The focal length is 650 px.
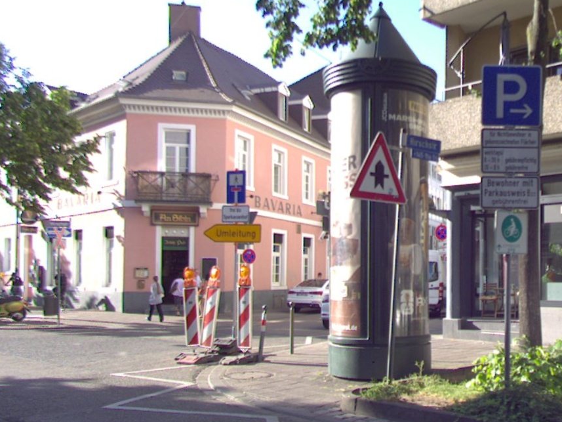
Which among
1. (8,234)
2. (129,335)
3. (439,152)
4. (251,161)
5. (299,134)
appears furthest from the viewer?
(8,234)

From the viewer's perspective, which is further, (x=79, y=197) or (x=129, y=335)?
(x=79, y=197)

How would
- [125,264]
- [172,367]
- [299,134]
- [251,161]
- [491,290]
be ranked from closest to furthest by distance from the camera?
[172,367] → [491,290] → [125,264] → [251,161] → [299,134]

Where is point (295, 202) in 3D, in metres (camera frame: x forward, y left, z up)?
(33.33, -0.81, 0.40)

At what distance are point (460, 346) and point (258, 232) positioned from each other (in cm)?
469

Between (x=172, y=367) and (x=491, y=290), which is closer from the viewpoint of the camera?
(x=172, y=367)

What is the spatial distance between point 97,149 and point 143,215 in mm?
2971

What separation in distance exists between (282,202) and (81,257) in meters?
9.09

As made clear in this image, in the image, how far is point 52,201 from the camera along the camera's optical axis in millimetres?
33449

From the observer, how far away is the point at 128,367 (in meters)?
11.4

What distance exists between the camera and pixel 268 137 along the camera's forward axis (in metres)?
31.2

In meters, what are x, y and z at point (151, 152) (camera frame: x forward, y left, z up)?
(28.00, 4.97, 2.22)

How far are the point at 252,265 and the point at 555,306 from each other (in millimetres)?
15212

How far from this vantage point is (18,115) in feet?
90.3

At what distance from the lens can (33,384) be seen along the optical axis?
966cm

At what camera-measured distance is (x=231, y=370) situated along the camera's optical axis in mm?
10912

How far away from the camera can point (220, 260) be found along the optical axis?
27.7 meters

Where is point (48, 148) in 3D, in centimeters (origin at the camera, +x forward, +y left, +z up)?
(2737, 857, 222)

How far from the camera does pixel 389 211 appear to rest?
8.99 metres

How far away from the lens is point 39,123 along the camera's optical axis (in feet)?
89.9

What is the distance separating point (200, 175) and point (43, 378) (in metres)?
18.0

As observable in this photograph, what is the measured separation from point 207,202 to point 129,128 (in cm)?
422

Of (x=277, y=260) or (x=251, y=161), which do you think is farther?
(x=277, y=260)
